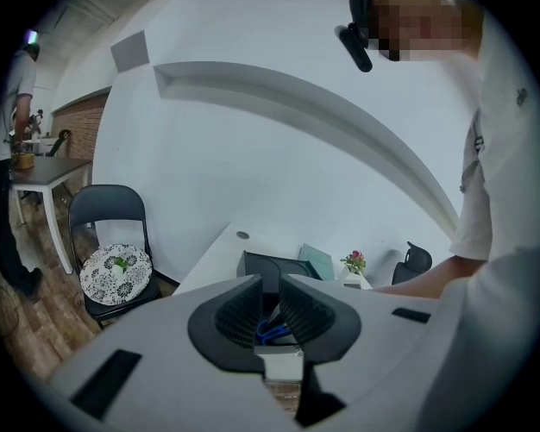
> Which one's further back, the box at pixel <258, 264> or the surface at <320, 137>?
the surface at <320, 137>
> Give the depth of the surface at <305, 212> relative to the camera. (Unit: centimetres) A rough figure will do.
67 cm
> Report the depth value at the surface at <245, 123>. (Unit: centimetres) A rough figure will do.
54 cm
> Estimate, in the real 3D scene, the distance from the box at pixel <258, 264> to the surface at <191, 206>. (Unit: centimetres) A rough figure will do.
55 cm
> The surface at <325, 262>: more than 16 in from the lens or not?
yes
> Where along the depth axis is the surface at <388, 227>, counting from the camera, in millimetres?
690 mm
